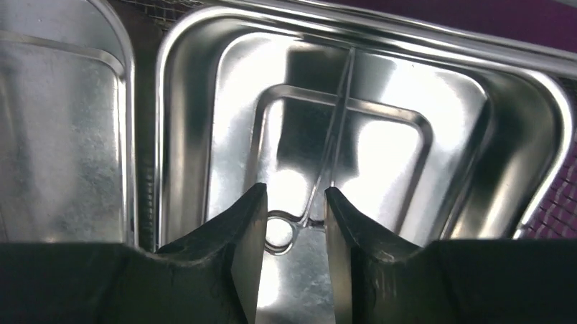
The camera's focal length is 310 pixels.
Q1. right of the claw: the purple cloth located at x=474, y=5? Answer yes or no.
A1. Yes.

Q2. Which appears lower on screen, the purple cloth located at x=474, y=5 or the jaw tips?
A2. The jaw tips.

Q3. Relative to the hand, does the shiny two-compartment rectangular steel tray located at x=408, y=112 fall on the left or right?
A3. right

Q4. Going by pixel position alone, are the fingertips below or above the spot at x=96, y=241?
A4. Above.

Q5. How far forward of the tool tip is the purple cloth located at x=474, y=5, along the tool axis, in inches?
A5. 2.6

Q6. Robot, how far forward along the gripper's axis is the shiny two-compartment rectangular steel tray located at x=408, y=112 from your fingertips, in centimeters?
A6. 3.7

